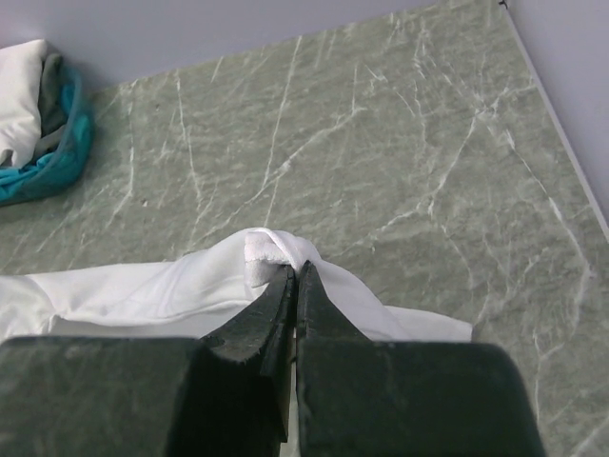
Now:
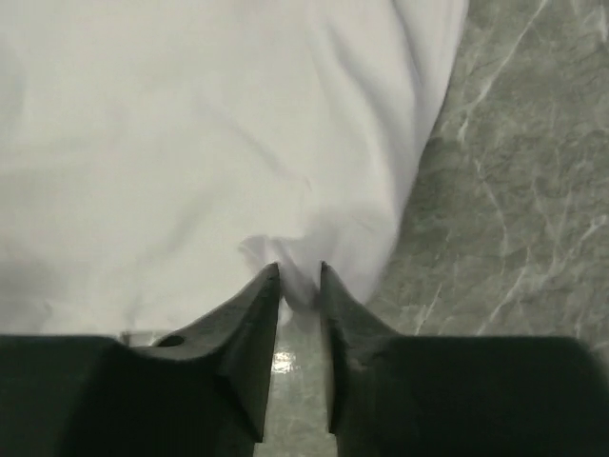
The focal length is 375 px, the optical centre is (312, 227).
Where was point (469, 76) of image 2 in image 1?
[431, 174]
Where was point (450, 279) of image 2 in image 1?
[435, 308]
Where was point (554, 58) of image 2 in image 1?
[484, 160]
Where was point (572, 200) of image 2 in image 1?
[512, 246]
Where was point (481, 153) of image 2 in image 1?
[445, 221]
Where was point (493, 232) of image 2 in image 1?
[461, 272]
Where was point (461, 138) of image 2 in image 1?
[430, 212]
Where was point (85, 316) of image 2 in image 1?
hidden
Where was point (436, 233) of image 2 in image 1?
[420, 276]
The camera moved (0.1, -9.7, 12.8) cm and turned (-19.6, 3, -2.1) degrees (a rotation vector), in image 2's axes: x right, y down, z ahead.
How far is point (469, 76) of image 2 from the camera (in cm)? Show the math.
In image 1: (431, 174)
Lens distortion: small
Corrected for the turn = (431, 174) rotated by (19.6, -3, 2.1) degrees = (426, 38)
Disparity in x = 426 − 469 = -43 px
Pixels from centre = 426 − 312 = 114 px
Depth = (focal length × move right − pixels from centre × move ahead) / disparity = (375 × 0.1 − 114 × 12.8) / (-43) = (37.5 − 1459.2) / (-43) = -1421.7 / (-43) = 33.1 cm
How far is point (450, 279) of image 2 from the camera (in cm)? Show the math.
In image 1: (435, 308)
Lens distortion: small
Corrected for the turn = (435, 308) rotated by (19.6, -3, 2.1) degrees = (411, 182)
Disparity in y = 182 − 279 = -97 px
Pixels from centre = 182 − 227 = -45 px
Depth = (focal length × move down − pixels from centre × move ahead) / disparity = (375 × (-9.7) − (-45) × 12.8) / (-97) = (-3637.5 − (-576)) / (-97) = -3061.5 / (-97) = 31.6 cm
